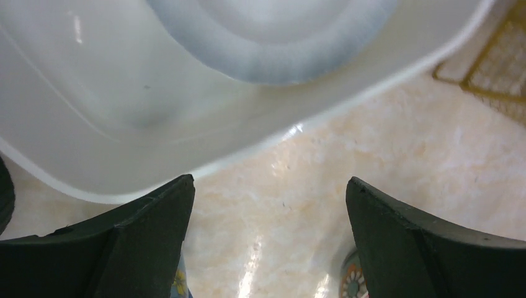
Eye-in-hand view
Measured sideways from the fingers, the position of the white dish at (271, 41) is 0.3 centimetres to the right.
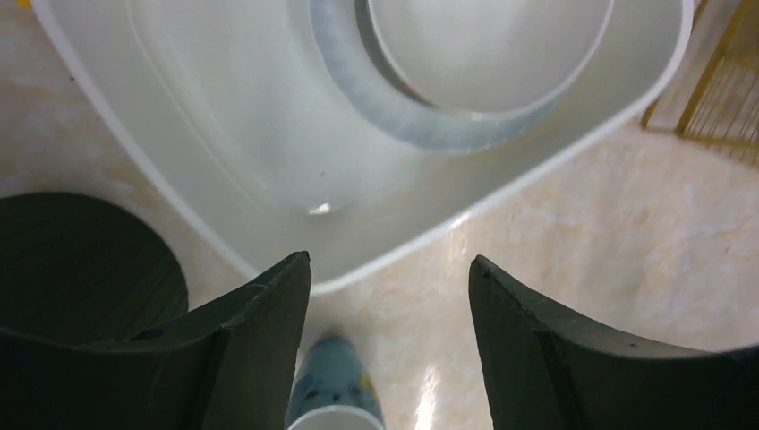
Measured sideways from the fingers, the position of the white dish at (199, 72) is 14.2 centimetres to the left.
